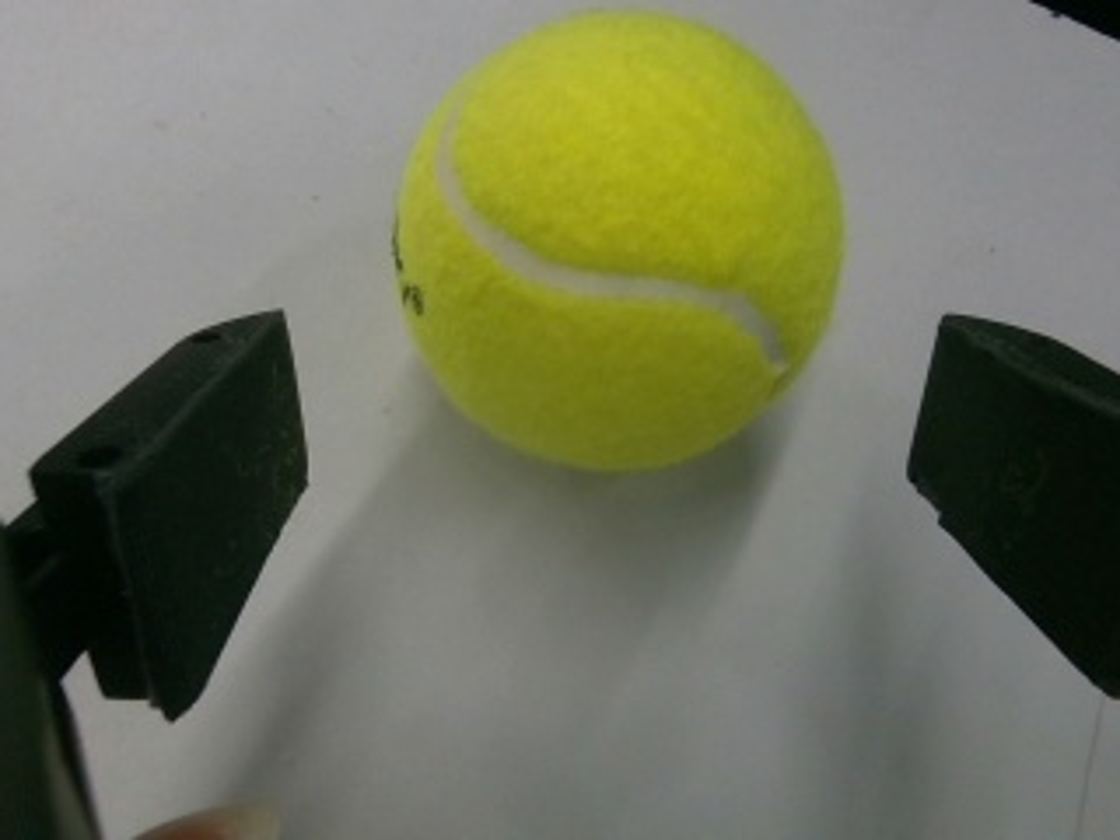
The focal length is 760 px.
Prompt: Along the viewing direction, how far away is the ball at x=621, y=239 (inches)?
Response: 3.4 inches

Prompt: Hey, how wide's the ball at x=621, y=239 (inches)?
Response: 2.4 inches

